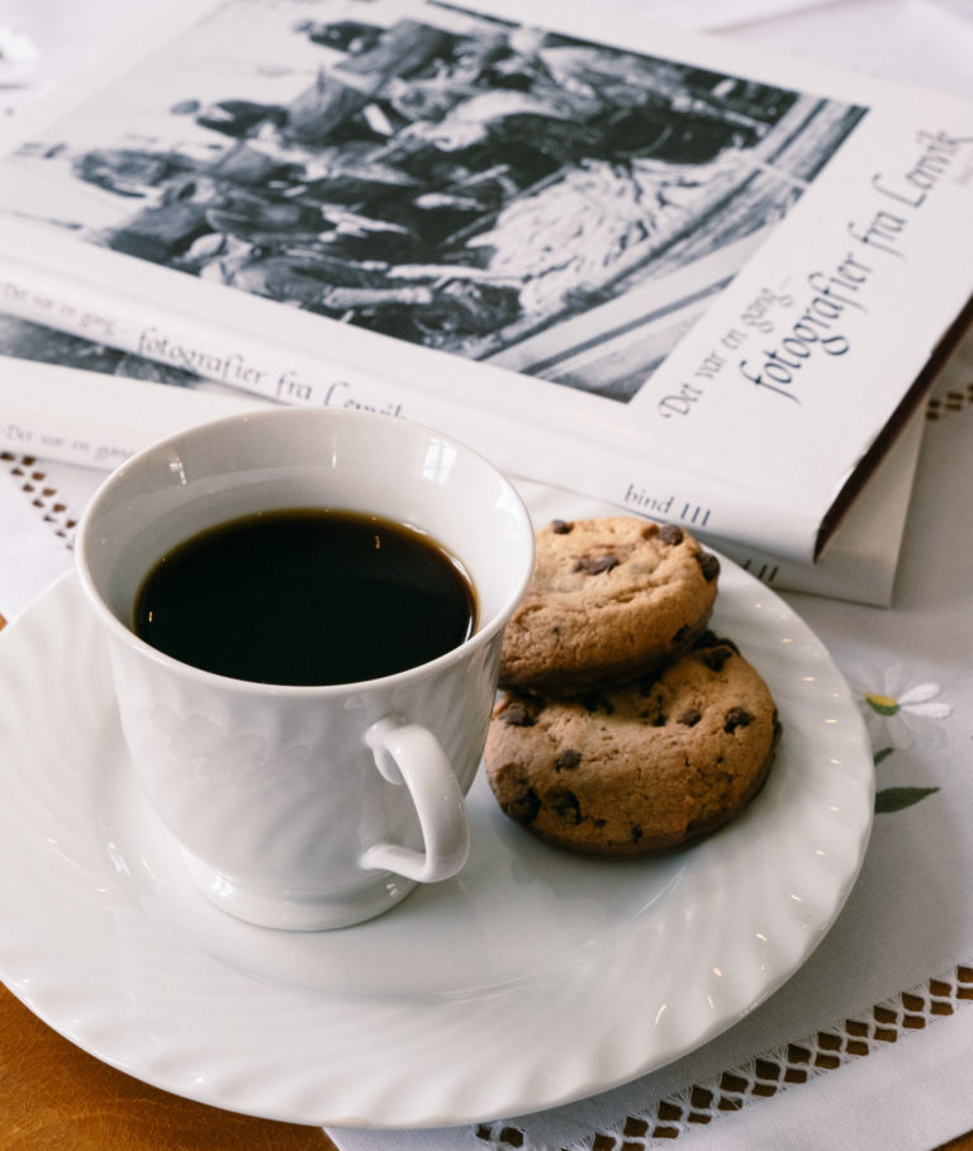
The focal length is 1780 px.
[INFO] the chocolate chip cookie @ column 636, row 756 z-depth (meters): 0.370
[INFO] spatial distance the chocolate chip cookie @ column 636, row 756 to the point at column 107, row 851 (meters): 0.111
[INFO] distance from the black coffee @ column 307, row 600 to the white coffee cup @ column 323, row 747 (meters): 0.052
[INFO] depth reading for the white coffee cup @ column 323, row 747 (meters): 0.320
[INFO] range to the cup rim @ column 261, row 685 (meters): 0.311
